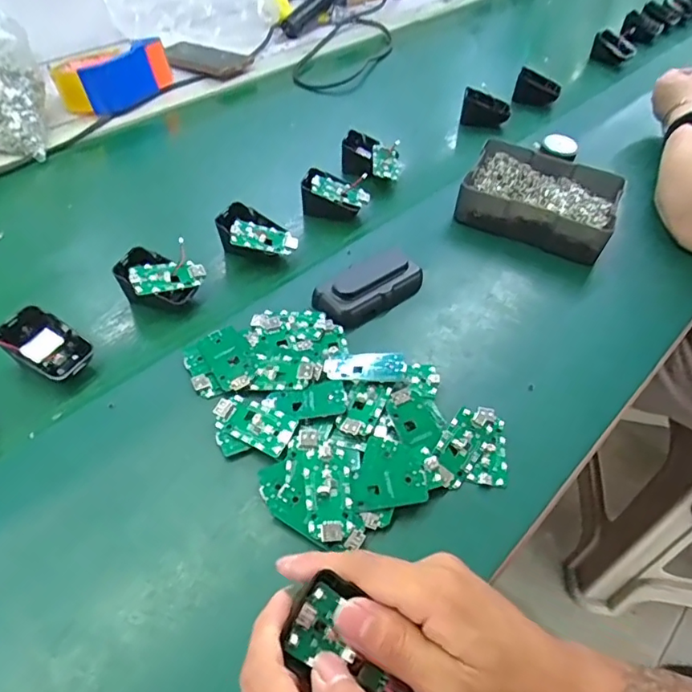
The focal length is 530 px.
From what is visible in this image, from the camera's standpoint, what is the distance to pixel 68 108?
744 millimetres

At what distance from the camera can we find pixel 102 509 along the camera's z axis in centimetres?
35.7

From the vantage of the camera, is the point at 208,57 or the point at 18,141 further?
the point at 208,57

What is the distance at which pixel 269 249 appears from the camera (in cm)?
52.0

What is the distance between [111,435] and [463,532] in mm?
266

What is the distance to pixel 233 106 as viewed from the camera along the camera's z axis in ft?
2.77

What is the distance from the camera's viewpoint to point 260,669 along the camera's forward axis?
21.2 centimetres

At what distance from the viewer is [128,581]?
0.33m

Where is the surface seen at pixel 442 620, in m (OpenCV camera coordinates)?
(0.043, 0.122, 0.235)

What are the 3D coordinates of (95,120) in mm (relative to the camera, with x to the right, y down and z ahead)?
(-344, -310, 725)

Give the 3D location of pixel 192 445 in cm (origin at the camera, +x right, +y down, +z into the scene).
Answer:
(-11.3, 7.4, 38.9)

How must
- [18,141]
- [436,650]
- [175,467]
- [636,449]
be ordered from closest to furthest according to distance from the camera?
[436,650] < [175,467] < [18,141] < [636,449]

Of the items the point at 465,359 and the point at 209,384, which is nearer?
the point at 209,384

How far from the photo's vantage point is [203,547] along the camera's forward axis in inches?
13.59

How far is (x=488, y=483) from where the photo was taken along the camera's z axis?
15.14 inches

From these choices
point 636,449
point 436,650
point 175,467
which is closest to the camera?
point 436,650

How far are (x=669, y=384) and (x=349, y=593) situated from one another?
2.066ft

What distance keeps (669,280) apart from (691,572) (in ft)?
2.53

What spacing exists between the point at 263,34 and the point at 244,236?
24.10 inches

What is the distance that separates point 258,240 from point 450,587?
1.224ft

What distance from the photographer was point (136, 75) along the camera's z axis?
747mm

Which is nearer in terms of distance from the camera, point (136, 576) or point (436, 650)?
point (436, 650)

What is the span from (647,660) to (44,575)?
105.6cm
